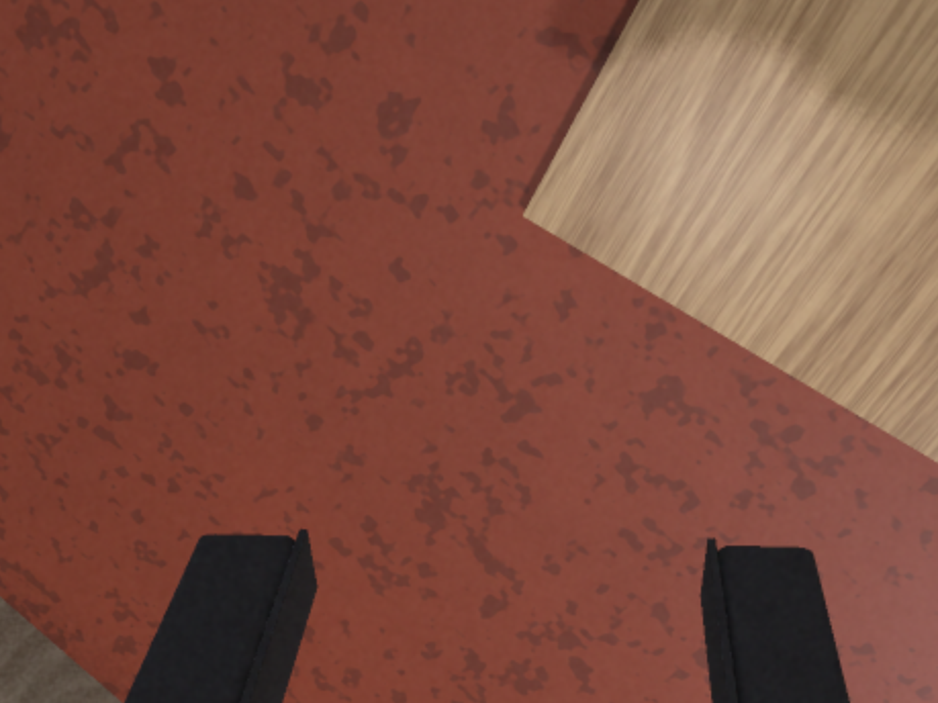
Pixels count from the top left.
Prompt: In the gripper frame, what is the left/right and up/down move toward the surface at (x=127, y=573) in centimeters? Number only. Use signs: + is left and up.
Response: [16.5, -18.5]

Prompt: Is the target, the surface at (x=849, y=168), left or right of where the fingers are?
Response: right

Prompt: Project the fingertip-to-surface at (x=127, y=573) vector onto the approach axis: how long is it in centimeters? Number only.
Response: 15.7

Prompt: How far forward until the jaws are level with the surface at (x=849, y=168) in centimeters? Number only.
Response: 12.9

